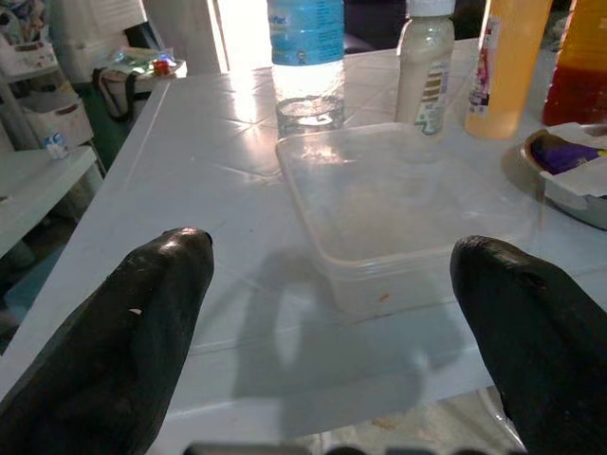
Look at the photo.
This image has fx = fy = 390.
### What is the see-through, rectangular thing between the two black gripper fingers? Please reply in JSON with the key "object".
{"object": "clear plastic container"}

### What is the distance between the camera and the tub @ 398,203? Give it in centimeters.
roughly 29.0 cm

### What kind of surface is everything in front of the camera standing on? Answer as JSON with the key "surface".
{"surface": "white tabletop"}

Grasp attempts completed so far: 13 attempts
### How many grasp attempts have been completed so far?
So far, 13 grasp attempts have been completed.

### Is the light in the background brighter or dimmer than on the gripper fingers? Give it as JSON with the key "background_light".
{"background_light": "brighter"}

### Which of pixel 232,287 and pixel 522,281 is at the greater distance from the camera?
pixel 232,287

